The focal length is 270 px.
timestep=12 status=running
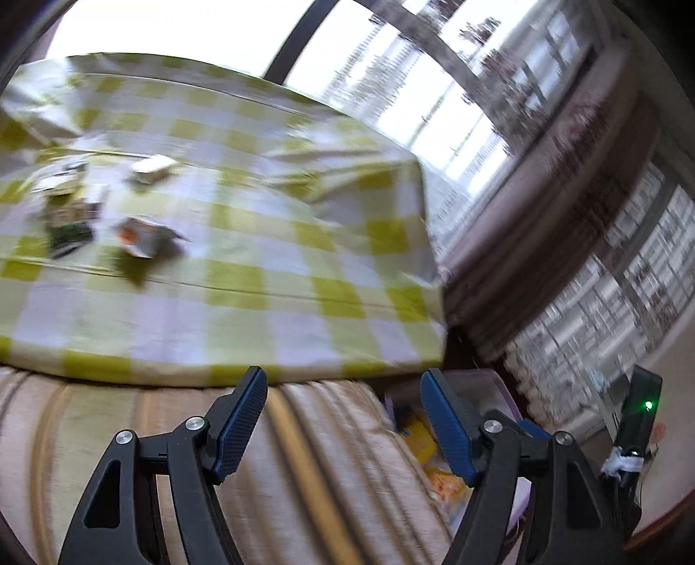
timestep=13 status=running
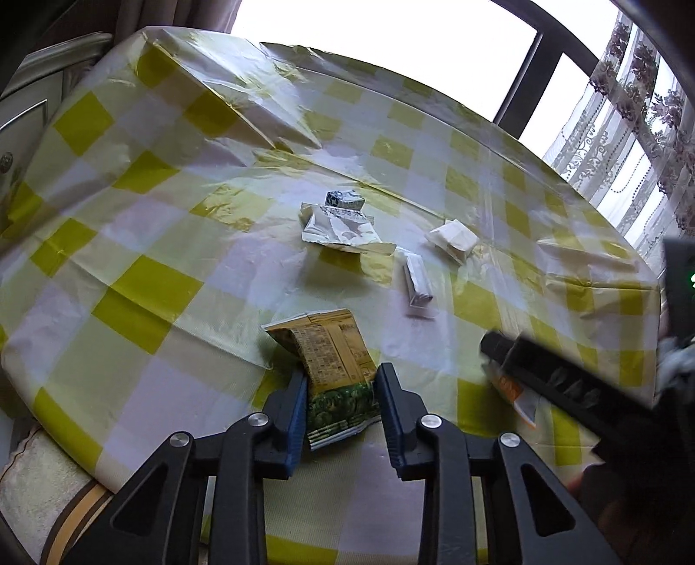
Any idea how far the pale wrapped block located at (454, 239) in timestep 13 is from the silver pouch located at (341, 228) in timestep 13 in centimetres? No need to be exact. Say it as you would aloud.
Thirteen centimetres.
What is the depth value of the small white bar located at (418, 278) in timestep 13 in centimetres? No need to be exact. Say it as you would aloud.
Nineteen centimetres.
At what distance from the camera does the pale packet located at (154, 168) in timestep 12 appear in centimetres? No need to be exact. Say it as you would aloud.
Twenty-five centimetres.
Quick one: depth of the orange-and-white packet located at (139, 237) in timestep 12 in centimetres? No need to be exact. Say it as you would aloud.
Seventeen centimetres.
